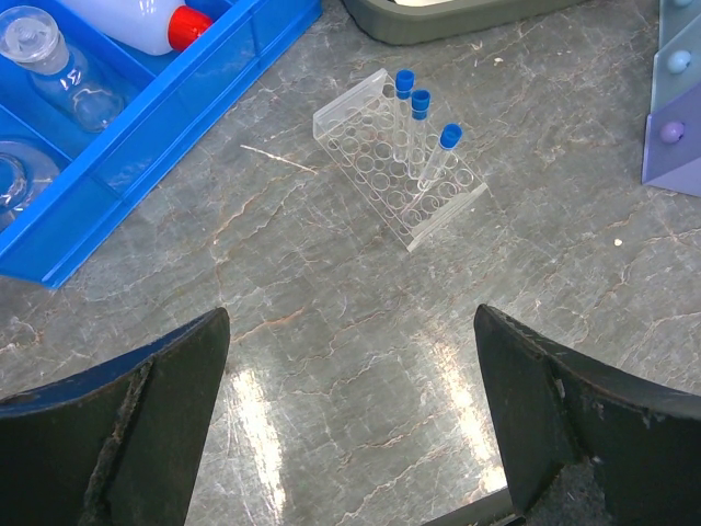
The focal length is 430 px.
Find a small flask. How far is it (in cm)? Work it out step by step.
Location: (64, 77)
Edges: (35, 87), (76, 48)
Apparent span = sqrt((76 - 35)^2 + (87 - 48)^2) = 57 px
True span: about 3.9 cm
Depth = focal length * true span / apparent span = 430 * 3.9 / 57 = 29.4 cm
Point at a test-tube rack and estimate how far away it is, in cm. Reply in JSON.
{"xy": [354, 126], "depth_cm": 36.5}
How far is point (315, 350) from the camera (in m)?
0.338
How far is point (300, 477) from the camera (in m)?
0.318
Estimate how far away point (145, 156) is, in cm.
31.8
